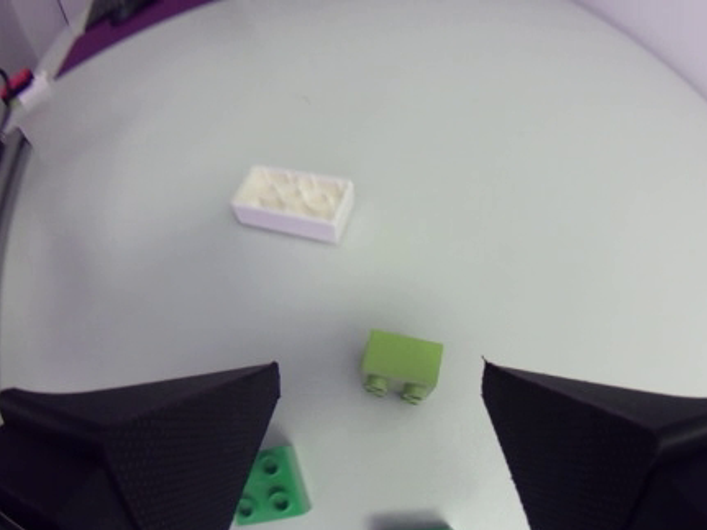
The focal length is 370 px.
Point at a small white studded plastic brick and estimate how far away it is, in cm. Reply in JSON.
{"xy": [289, 202], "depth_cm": 20.0}
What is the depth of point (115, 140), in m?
0.26
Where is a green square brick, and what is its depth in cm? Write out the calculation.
Pixel: (402, 358)
Opposite edges: (362, 359), (437, 375)
Span in the image = sqrt((437 - 362)^2 + (375 - 359)^2) = 77 px
Physical span ≈ 3.1 cm
Distance from the camera = focal length * physical span / span in the image = 370 * 3.1 / 77 = 14.9 cm
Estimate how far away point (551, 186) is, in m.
0.24
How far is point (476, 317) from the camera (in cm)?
19.3
